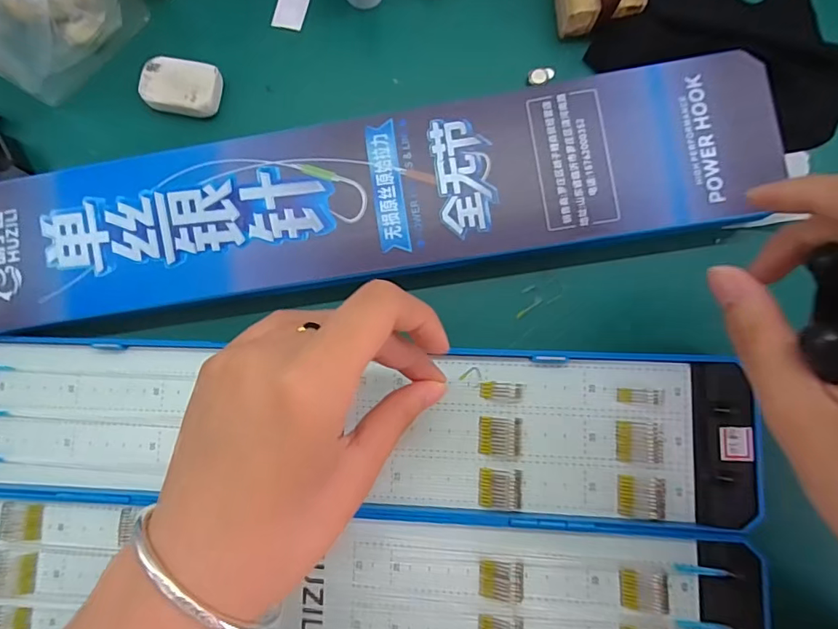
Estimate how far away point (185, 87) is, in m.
0.29
